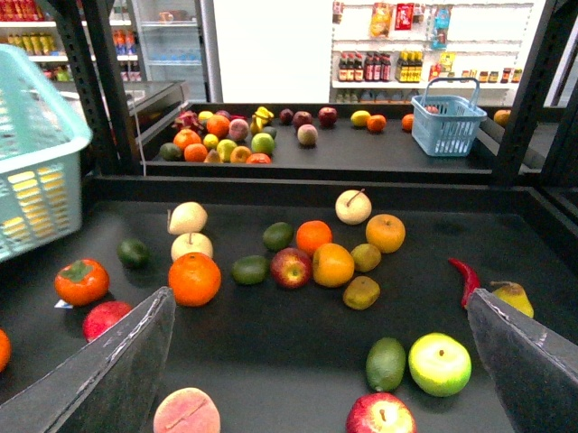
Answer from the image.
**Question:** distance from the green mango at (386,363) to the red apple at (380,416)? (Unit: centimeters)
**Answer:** roughly 10.1 cm

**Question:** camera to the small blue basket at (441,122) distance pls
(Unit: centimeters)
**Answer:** roughly 136.0 cm

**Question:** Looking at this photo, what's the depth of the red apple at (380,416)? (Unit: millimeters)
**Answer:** roughly 428 mm

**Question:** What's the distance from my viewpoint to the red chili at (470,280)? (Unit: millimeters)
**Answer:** roughly 710 mm

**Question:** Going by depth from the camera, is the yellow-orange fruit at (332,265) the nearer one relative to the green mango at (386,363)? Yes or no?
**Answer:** no

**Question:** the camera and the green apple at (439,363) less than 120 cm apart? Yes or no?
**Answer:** yes

